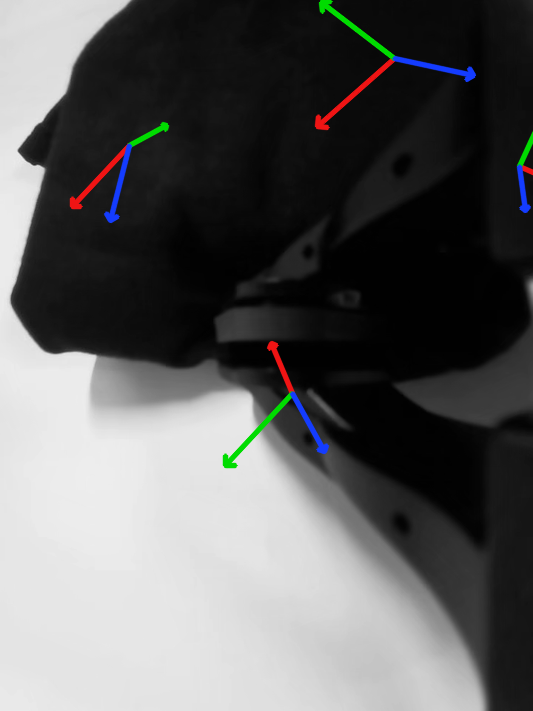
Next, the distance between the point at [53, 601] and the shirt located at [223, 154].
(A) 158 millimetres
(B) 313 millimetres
(A) 158 millimetres

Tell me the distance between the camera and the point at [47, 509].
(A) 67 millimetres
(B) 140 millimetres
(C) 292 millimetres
(B) 140 millimetres

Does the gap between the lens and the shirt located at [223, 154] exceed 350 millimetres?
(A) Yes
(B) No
(B) No

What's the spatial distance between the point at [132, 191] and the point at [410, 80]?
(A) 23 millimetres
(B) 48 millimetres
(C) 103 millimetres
(C) 103 millimetres

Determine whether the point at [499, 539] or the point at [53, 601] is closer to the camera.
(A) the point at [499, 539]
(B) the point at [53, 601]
(A) the point at [499, 539]

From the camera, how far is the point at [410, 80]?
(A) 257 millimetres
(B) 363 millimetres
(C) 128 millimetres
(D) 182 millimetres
(C) 128 millimetres

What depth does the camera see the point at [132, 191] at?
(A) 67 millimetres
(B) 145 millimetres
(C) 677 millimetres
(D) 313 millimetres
(B) 145 millimetres

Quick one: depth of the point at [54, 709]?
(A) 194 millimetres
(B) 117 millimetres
(B) 117 millimetres

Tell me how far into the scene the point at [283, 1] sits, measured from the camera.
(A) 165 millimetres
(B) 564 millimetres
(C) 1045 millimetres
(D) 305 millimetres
(A) 165 millimetres

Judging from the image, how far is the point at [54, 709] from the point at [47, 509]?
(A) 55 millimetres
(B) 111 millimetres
(A) 55 millimetres

